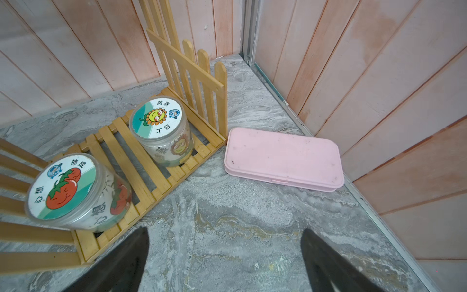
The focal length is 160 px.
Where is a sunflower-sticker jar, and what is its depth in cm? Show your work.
Location: (159, 127)
Edge pixels: (143, 147), (185, 114)
Apparent size = sqrt((185 - 143)^2 + (147 - 114)^2) = 53 px
True size ≈ 7.7 cm
Depth = focal length * true size / apparent size = 160 * 7.7 / 53 = 23.2 cm
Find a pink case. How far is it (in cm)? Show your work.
Location: (286, 159)
Edge pixels: (226, 149), (341, 167)
Apparent size = sqrt((341 - 226)^2 + (167 - 149)^2) = 116 px
True size ≈ 20.4 cm
Depth = focal length * true size / apparent size = 160 * 20.4 / 116 = 28.1 cm
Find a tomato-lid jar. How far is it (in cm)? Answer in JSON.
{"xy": [80, 196], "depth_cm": 19.2}
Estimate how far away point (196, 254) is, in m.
0.252
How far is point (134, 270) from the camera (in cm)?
8.3
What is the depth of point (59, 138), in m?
0.374
